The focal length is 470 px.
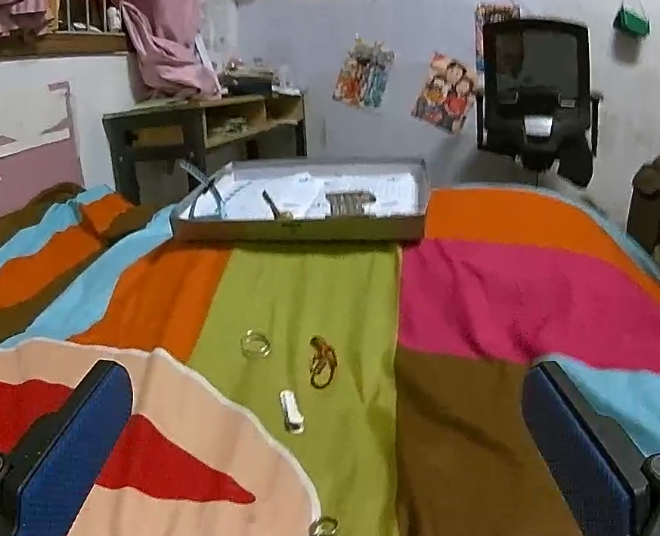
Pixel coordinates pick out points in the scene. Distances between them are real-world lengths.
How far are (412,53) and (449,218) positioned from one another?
6.237ft

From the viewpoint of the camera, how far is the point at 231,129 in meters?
1.619

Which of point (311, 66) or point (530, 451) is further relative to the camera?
point (311, 66)

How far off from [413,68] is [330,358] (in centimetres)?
212.3

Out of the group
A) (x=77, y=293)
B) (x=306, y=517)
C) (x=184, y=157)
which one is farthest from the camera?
(x=184, y=157)

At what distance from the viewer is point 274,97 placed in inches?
73.87

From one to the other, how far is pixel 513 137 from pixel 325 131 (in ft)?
3.605

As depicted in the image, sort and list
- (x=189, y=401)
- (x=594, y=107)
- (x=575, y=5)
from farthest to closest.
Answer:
(x=575, y=5) > (x=594, y=107) > (x=189, y=401)

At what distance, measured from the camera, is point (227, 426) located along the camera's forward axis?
1.253 ft

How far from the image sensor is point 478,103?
6.376 feet

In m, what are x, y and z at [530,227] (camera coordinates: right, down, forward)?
(0.270, -0.050, 0.583)

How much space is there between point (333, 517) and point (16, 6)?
130.8 centimetres

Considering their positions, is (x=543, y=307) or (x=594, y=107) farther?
(x=594, y=107)

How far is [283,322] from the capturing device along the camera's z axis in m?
0.509

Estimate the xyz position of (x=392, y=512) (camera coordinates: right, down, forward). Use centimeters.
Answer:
(4.4, 17.3, 29.3)

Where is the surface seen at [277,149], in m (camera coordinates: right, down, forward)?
(-0.292, -0.662, 2.529)

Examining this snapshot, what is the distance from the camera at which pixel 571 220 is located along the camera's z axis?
602 millimetres

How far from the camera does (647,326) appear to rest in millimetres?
438

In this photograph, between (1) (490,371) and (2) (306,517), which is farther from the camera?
(1) (490,371)

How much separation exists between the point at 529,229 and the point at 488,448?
339 millimetres

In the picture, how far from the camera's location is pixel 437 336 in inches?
19.03

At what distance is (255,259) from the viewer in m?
0.577

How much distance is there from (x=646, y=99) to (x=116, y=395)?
8.801 feet
